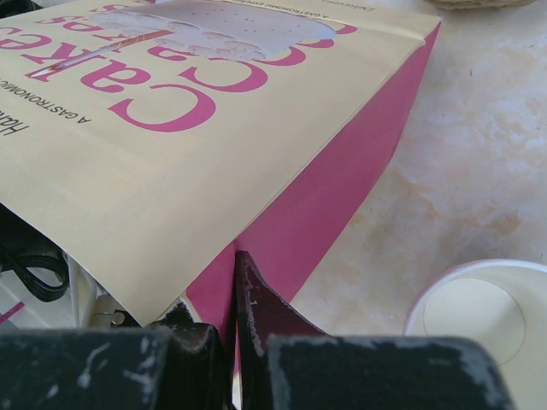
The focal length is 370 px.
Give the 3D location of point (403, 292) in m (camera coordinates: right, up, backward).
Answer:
(0.107, -0.072, -0.313)

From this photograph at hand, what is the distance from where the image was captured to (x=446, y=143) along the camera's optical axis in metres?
0.32

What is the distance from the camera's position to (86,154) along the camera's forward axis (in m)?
0.12

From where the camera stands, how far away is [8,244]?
0.545 feet

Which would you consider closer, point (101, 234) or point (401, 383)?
point (401, 383)

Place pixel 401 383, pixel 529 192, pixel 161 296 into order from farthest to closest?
1. pixel 529 192
2. pixel 161 296
3. pixel 401 383

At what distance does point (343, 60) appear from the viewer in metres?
0.20

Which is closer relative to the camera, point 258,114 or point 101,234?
point 101,234

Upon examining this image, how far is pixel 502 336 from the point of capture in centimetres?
25.5

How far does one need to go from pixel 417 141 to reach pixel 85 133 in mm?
272

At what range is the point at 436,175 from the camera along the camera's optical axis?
315 millimetres

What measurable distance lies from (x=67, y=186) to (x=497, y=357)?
0.28 meters

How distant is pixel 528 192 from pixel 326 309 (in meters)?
0.18

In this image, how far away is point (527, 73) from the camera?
303mm

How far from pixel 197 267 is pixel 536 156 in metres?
0.30

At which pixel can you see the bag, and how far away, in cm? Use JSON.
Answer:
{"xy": [139, 171], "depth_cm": 11.9}

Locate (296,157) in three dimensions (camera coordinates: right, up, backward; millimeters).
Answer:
(8, 18, -139)

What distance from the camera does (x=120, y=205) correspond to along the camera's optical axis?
10.8cm
